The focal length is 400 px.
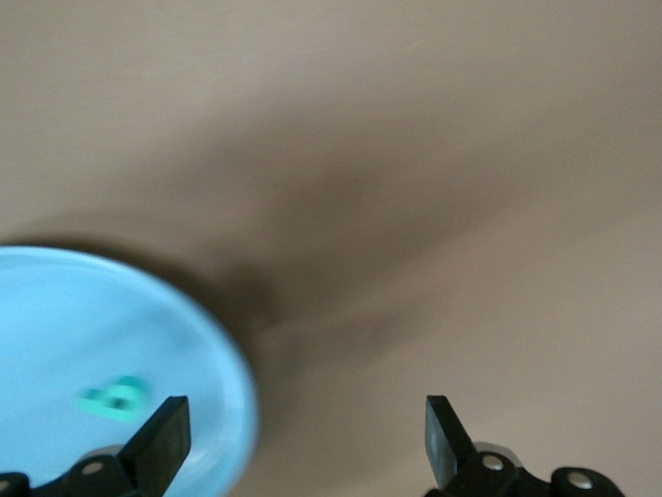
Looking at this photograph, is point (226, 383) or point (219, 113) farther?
point (226, 383)

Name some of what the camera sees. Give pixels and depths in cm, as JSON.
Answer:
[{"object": "blue plate", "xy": [62, 311], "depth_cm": 20.2}]

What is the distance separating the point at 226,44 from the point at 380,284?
0.483 ft

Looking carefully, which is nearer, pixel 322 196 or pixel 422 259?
pixel 322 196

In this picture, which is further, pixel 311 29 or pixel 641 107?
pixel 641 107

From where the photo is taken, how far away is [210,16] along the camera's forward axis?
17.6 cm

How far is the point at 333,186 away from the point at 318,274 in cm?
5.0

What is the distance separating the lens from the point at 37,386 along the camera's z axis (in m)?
0.215

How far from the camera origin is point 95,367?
8.50 inches

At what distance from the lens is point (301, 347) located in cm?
24.1

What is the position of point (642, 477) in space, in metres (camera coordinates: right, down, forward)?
(0.264, 0.192, 0.341)

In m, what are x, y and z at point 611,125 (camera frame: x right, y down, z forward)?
(0.158, -0.072, 0.226)

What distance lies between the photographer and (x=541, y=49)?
205 millimetres

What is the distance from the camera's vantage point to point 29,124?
179 mm

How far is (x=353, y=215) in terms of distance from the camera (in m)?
0.219

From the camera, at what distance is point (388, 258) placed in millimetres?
231

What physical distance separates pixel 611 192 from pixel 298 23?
206 mm

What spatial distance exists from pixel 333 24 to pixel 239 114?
0.061 metres
